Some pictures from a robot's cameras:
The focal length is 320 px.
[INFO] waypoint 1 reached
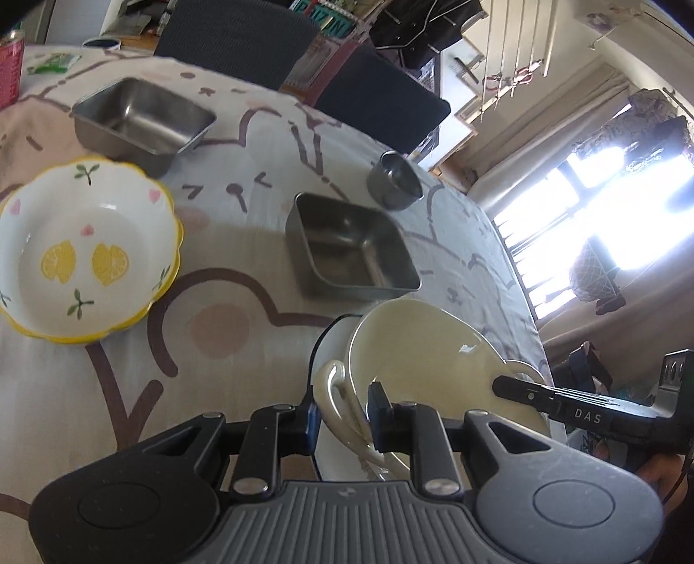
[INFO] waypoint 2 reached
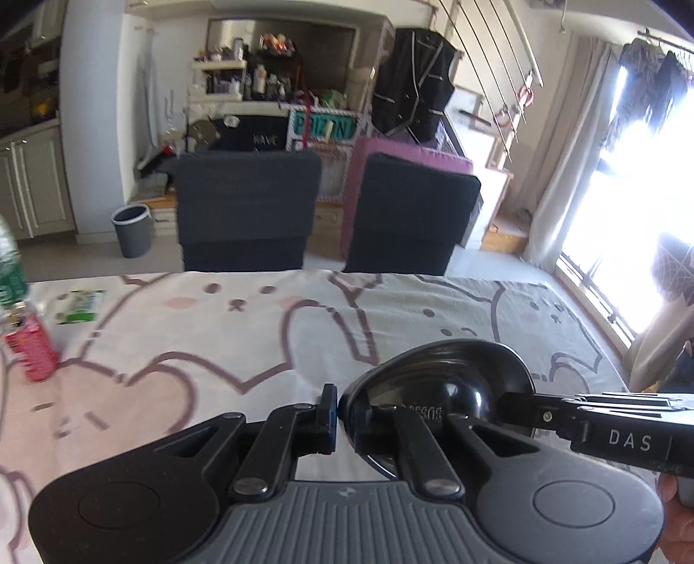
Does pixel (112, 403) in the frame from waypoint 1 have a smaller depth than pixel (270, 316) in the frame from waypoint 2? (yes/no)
yes
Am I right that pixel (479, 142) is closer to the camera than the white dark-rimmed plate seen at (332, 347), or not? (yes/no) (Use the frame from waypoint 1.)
no
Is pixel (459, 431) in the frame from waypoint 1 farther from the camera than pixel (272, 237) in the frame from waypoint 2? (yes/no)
no
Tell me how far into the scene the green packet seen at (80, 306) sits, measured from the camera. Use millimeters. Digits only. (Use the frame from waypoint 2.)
380
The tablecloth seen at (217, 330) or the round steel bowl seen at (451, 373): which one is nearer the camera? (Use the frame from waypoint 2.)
round steel bowl
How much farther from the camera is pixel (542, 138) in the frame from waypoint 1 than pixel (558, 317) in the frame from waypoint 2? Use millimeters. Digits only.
1491
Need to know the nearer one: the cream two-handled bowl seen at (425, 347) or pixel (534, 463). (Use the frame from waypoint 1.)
pixel (534, 463)
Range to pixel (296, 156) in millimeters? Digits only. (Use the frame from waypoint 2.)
740
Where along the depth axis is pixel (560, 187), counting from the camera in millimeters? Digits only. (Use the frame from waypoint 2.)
2116
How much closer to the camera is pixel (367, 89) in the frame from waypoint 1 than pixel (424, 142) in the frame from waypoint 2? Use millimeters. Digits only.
877
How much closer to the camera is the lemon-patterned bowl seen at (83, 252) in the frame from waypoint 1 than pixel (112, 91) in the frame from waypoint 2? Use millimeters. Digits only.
913
